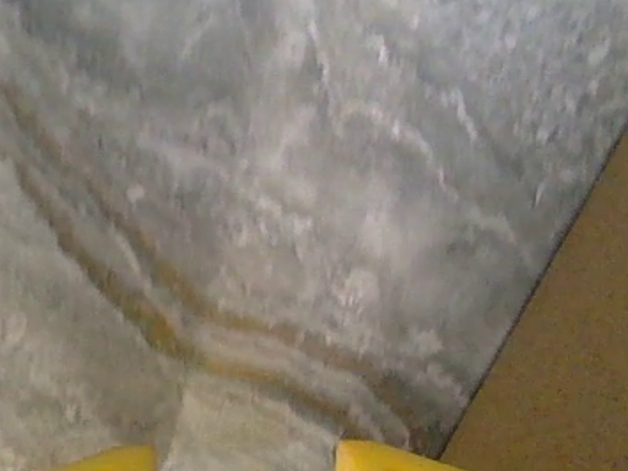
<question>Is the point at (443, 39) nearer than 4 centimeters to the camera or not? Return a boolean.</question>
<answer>false</answer>
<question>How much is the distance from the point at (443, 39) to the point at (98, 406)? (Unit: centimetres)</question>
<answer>6.6 centimeters</answer>
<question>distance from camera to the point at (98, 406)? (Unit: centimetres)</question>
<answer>8.8 centimeters</answer>
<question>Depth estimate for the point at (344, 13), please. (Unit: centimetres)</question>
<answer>8.7 centimeters</answer>
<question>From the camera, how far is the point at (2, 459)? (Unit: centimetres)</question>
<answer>8.5 centimeters</answer>
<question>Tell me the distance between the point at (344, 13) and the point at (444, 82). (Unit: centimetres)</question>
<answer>1.8 centimeters</answer>
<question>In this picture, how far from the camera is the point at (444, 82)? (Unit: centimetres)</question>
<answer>9.5 centimeters</answer>
